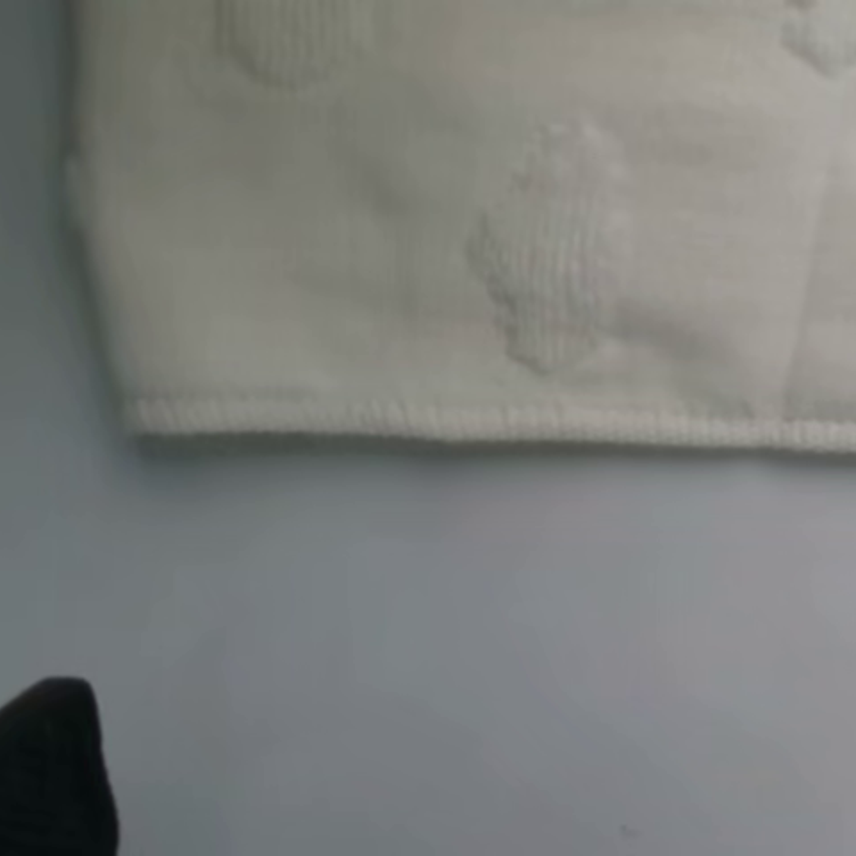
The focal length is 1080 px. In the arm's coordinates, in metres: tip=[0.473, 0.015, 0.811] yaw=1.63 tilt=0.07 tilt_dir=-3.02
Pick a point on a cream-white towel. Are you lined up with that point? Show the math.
Cream-white towel: at (612, 222)
Where the gripper would land: (491, 464)
Error right in the image ≈ 0.019 m
Error up in the image ≈ 0.042 m
Image right, in the arm's axes = (cos(yaw), sin(yaw)) = (cos(1.63), sin(1.63)) = (-0.059, 0.998)
Image up, in the arm's axes = (-sin(yaw), cos(yaw)) = (-0.998, -0.059)
Move = error right · image right + error up · image up = 0.019 · (-0.059, 0.998) + 0.042 · (-0.998, -0.059) = (-0.043, 0.016) m
New position = tip + move = (0.473, 0.015) + (-0.043, 0.016) = (0.430, 0.031) m
Distance to move = √((-0.043)² + 0.016²) = 0.046 m
Lined up (within 0.02 m)? 0.046 ≥ 0.02, so no
